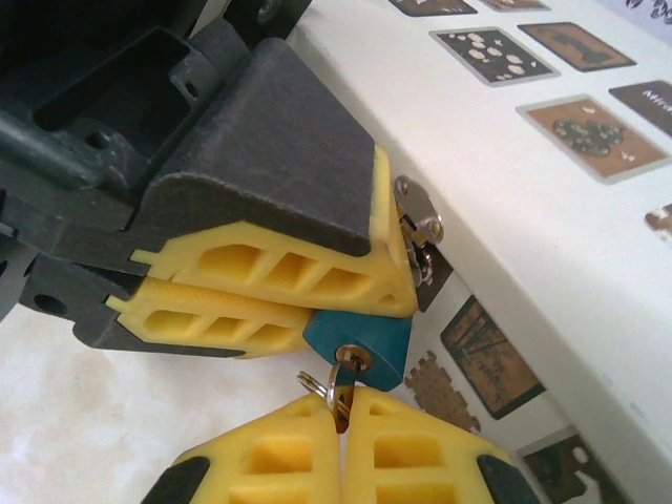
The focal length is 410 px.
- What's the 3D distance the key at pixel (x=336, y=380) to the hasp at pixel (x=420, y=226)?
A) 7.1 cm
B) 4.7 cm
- B) 4.7 cm
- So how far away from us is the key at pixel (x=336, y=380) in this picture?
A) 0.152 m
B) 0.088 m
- B) 0.088 m
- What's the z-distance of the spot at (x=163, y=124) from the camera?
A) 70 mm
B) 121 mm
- A) 70 mm
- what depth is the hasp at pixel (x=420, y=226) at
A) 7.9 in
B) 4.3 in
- B) 4.3 in
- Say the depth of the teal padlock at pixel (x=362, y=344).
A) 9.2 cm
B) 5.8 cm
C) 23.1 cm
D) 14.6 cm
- A) 9.2 cm
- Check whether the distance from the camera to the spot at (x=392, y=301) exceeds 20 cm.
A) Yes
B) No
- B) No
